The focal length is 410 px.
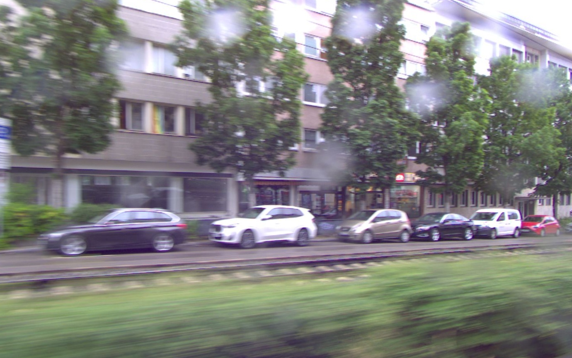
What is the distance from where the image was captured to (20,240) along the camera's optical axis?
12685 millimetres

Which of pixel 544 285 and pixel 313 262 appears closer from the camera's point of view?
pixel 544 285

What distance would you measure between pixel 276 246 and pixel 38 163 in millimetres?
11182

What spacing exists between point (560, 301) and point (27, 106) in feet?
50.2

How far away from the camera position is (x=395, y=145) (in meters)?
22.1

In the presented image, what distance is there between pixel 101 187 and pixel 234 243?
21028 millimetres

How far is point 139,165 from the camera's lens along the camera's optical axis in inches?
787

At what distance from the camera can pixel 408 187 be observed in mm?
32803

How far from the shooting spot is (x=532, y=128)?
28768 millimetres

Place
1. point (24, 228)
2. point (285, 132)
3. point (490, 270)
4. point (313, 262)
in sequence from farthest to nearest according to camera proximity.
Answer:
1. point (285, 132)
2. point (24, 228)
3. point (313, 262)
4. point (490, 270)

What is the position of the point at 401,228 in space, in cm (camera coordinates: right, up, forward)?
(557, -232, 2033)

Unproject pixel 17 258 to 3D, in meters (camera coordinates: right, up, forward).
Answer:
(-7.40, -2.09, 10.50)

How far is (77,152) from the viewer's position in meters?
15.6

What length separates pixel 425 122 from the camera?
29768 mm

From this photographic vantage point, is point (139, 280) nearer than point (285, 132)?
Yes

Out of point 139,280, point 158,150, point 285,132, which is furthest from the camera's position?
point 158,150

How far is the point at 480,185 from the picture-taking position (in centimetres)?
3353

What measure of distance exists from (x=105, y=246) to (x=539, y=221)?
28711mm

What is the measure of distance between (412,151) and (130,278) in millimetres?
25231

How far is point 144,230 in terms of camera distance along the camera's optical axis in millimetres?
12931

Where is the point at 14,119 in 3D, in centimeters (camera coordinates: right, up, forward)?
(-951, 200, 1365)

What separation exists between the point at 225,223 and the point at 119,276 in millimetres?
7183

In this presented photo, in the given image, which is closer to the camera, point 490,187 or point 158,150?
point 158,150
